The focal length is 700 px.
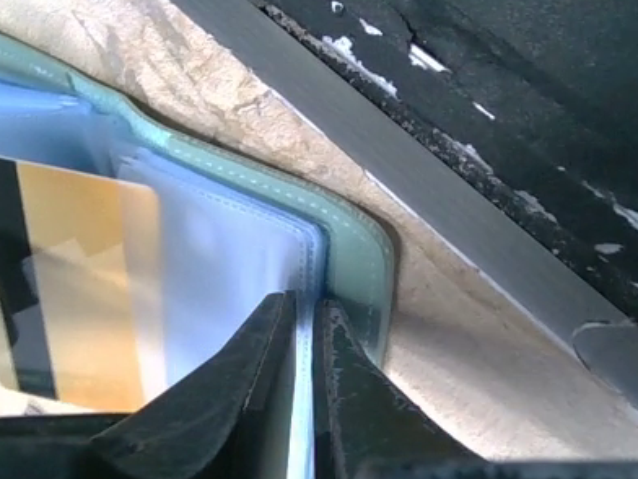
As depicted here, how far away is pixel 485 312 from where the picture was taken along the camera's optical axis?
0.420 feet

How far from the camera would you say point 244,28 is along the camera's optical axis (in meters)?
0.136

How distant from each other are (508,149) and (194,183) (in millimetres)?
76

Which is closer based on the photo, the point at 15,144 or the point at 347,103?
the point at 347,103

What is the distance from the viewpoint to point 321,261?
5.64 inches

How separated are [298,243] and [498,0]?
0.066 m

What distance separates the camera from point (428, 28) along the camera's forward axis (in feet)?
0.346

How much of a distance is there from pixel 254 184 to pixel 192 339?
0.176 feet

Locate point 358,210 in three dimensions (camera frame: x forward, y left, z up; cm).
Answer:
(13.7, -0.8, 0.6)

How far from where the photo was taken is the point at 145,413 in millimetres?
87

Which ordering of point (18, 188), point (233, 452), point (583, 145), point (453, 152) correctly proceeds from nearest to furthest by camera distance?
point (233, 452) → point (583, 145) → point (453, 152) → point (18, 188)

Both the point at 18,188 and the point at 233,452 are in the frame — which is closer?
the point at 233,452

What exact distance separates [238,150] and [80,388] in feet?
0.325

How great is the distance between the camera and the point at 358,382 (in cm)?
9.7

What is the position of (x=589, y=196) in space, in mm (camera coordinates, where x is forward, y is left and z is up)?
(99, -39, 6)

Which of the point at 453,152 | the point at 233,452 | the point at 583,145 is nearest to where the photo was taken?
the point at 233,452

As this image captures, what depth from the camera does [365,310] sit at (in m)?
0.144

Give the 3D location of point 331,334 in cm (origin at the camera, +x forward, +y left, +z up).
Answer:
(11.8, -0.2, -1.6)

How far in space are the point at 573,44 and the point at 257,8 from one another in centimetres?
6.4

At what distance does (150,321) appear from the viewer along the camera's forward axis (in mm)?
190

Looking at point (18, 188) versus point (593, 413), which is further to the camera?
point (18, 188)

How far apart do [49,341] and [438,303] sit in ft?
0.398

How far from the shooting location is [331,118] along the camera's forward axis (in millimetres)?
132
